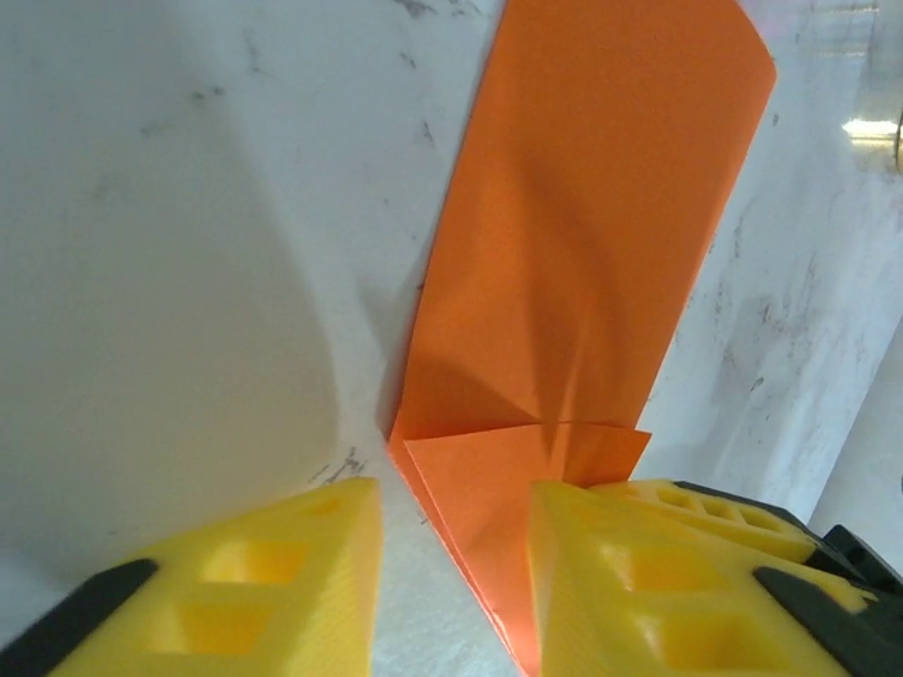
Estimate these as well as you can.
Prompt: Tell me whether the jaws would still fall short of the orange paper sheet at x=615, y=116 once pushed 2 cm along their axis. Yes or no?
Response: Yes.

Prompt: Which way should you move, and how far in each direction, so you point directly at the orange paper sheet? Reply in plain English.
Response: About 3.1 cm to the right and 5.7 cm up.

